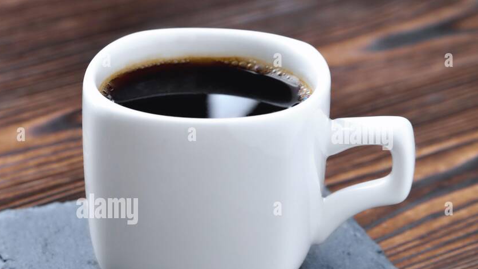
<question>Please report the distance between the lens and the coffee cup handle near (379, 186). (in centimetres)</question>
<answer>34.0 cm</answer>
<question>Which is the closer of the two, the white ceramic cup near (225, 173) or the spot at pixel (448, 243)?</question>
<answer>The white ceramic cup near (225, 173)</answer>
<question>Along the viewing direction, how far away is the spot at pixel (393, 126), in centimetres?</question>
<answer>33.0 cm</answer>
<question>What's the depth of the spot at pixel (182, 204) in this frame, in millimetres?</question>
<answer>322 mm</answer>
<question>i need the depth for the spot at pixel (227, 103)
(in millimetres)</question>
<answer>342 mm</answer>
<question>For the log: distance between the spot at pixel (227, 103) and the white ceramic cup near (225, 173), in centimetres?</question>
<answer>3.2 cm</answer>
